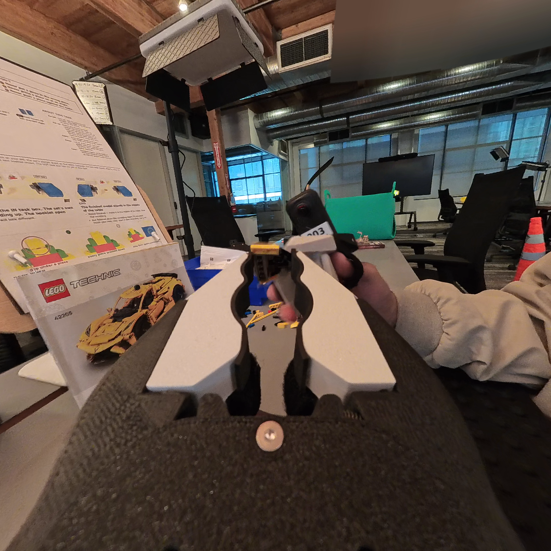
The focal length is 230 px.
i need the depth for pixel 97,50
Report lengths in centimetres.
Approximately 343.5 centimetres

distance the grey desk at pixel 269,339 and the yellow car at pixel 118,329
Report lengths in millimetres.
Approximately 251 millimetres

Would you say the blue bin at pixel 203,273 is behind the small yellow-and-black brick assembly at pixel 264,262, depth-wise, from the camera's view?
Yes

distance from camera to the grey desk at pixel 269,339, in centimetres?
Approximately 44.0 centimetres

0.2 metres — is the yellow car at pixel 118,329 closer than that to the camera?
No

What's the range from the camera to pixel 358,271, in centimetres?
Approximately 23.1 centimetres

